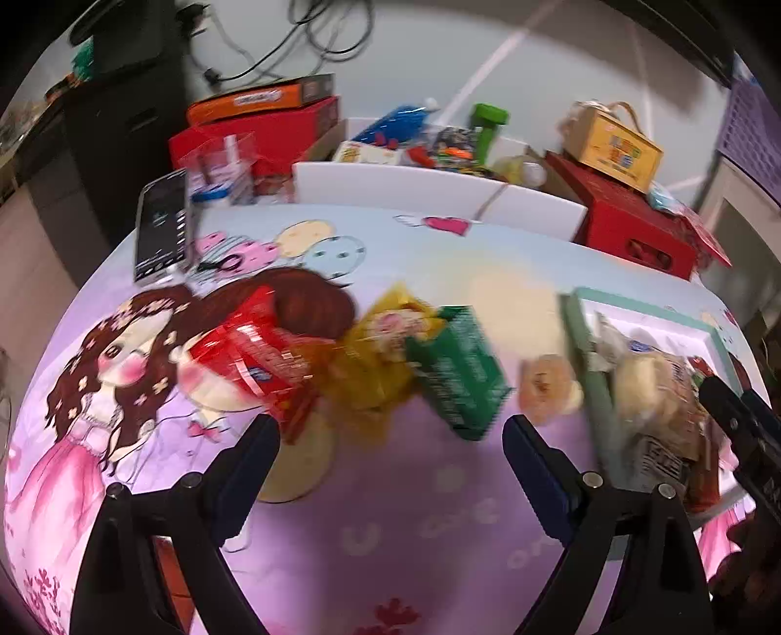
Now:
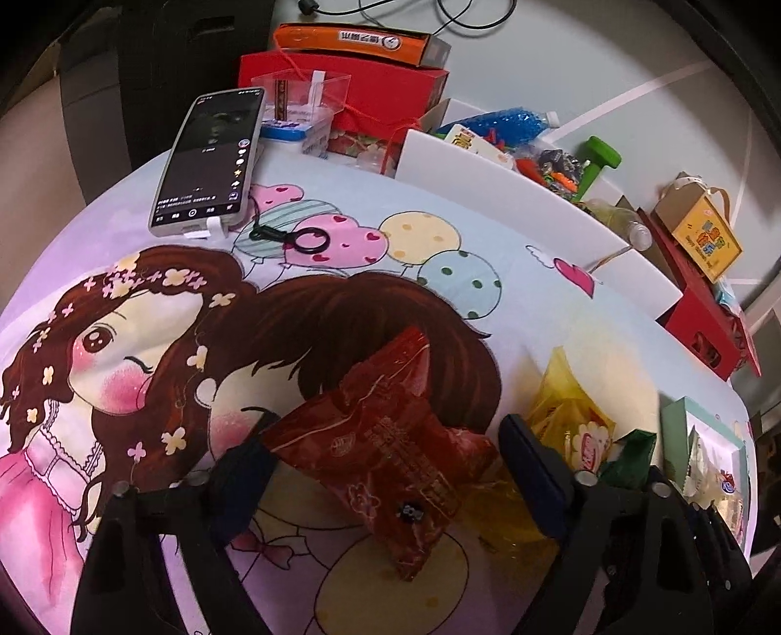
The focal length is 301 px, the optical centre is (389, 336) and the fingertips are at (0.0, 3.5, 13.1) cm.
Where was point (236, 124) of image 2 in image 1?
[174, 201]
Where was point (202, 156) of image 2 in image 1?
[157, 229]
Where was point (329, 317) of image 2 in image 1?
[242, 299]
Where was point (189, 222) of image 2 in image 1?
[158, 272]
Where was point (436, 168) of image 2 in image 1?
[326, 184]
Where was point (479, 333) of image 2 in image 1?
[340, 284]
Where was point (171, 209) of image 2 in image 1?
[145, 267]
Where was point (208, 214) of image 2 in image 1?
[168, 264]
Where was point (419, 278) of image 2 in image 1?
[299, 264]
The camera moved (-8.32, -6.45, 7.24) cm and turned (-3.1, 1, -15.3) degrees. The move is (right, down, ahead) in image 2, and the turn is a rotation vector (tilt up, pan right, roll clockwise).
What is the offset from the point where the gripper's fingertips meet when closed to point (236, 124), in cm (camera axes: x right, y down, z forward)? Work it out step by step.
In image 1: (174, 201)
Lens distortion: too large to triangulate
Estimated depth: about 17.9 cm
Right of the camera: about -12.6 cm
Down from the camera: about -17.5 cm
From the fingertips = (right, down, depth) - fingertips = (-12.6, -17.5, 17.9) - (0.0, 3.5, 13.1) = (-12.6, -21.0, 4.8) cm
Between the fingers? no
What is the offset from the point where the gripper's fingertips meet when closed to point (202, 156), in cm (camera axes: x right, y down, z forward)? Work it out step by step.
In image 1: (157, 229)
Lens distortion: too large to triangulate
Estimated depth: about 16.8 cm
Right of the camera: about -14.5 cm
Down from the camera: about -13.9 cm
From the fingertips = (right, down, depth) - fingertips = (-14.5, -13.9, 16.8) - (0.0, 3.5, 13.1) = (-14.5, -17.4, 3.7) cm
Between the fingers? no
